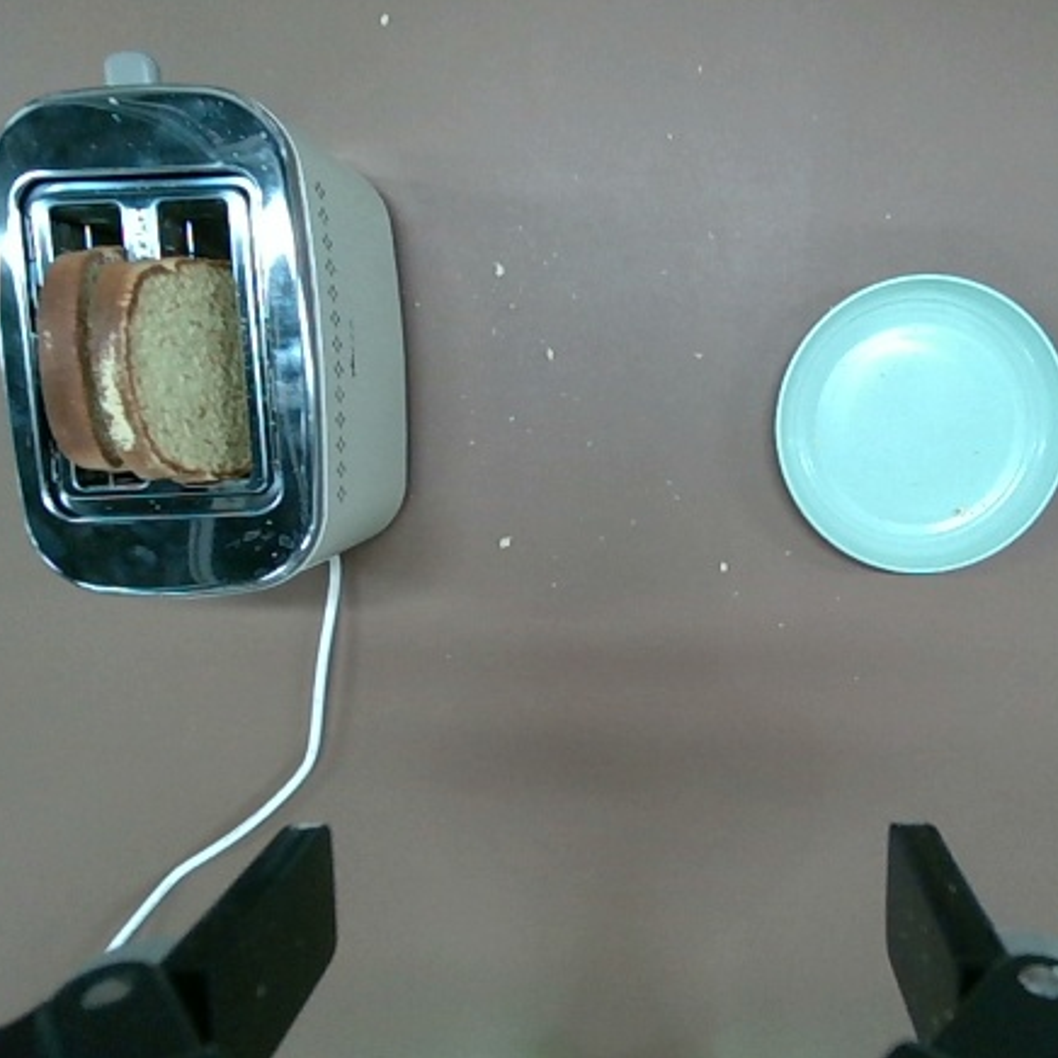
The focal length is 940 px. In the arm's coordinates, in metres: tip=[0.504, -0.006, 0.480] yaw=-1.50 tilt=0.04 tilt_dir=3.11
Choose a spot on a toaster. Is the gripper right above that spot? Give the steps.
Toaster: pixel (139, 163)
Where the gripper would land: (661, 487)
Gap right in the picture: about -0.242 m
Gap up in the picture: about 0.186 m
Picture right, in the arm's axes = (cos(yaw), sin(yaw)) = (cos(-1.50), sin(-1.50)) = (0.071, -0.997)
Picture up, in the arm's axes = (-sin(yaw), cos(yaw)) = (0.997, 0.071)
Move = gap right * picture right + gap up * picture up = -0.242 * (0.071, -0.997) + 0.186 * (0.997, 0.071) = (0.168, 0.254) m
Target = tip + move = (0.504, -0.006) + (0.168, 0.254) = (0.672, 0.248) m
Length of the move = sqrt(0.168^2 + 0.254^2) = 0.305 m
Lined up (within 0.02 m)? 0.305 >= 0.02, so no
